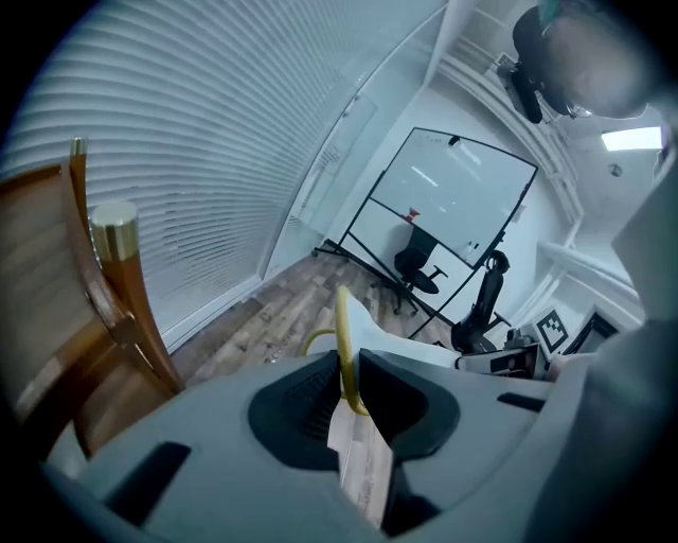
Operator: Estimate the distance between the camera and point <420, 257>.
Robot: About 1.71 m.
Operator: Now determine: point <315, 329> or point <432, 273>, which is farther from the camera?
Robot: Point <432, 273>.
Operator: Which one is less deep in the scene, point <373, 210> or point <469, 322>?
Robot: Point <469, 322>.
